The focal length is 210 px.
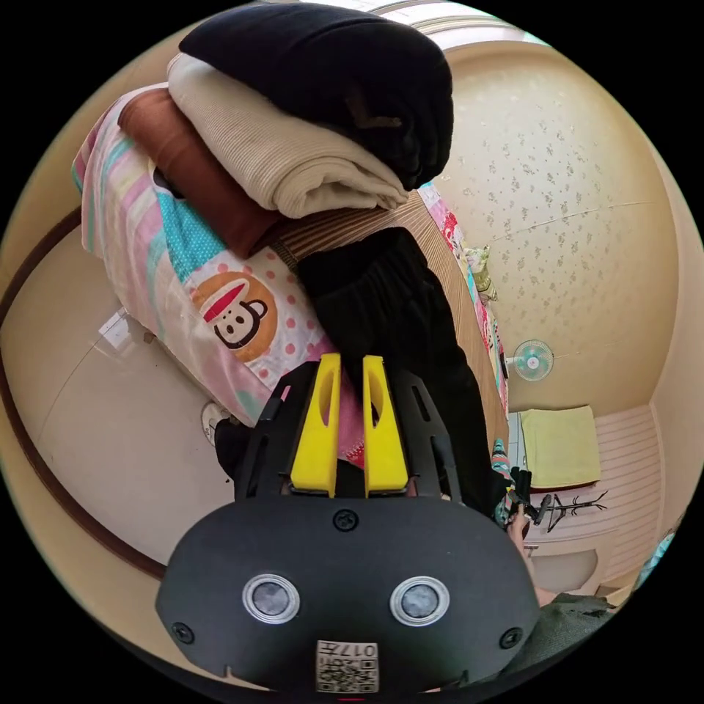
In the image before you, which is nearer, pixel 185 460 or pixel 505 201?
pixel 185 460

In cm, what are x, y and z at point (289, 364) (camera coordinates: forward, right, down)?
(21.2, -6.9, 0.6)

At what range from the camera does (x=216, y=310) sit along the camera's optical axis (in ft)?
0.54

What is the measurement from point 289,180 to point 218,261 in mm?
107

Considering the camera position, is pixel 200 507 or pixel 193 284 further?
pixel 200 507

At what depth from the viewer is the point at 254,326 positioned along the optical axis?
0.619 feet

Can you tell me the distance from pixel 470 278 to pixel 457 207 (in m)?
0.70

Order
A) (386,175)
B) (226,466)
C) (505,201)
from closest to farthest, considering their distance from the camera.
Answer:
1. (386,175)
2. (226,466)
3. (505,201)

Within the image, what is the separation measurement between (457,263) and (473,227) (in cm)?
94.9

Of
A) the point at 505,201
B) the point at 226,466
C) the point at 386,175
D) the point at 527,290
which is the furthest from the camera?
the point at 527,290

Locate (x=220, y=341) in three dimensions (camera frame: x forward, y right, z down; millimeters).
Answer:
(180, -133, -18)

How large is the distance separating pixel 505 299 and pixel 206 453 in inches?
101.83

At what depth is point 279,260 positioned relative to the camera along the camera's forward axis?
0.21 metres

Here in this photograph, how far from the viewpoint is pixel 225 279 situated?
165 mm

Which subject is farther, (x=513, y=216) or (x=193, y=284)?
(x=513, y=216)

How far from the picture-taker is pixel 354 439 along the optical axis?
0.26m

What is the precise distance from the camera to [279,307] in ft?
0.67

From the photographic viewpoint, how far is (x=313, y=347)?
0.743 feet

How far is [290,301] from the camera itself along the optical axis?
0.21 m

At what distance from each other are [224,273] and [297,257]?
96mm

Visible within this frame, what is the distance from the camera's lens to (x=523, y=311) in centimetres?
169.6

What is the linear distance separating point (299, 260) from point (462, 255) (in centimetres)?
145.1

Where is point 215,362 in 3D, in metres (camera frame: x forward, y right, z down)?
(0.210, -0.162, 0.004)
